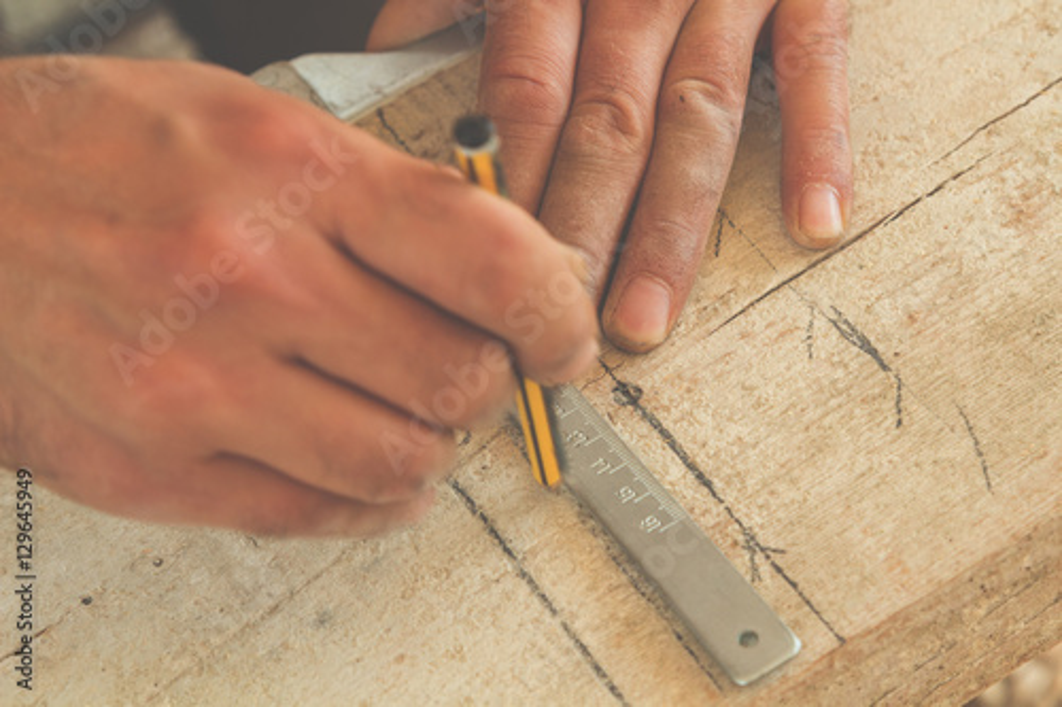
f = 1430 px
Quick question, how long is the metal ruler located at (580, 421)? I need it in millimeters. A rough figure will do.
197
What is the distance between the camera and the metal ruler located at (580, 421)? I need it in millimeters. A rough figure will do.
398
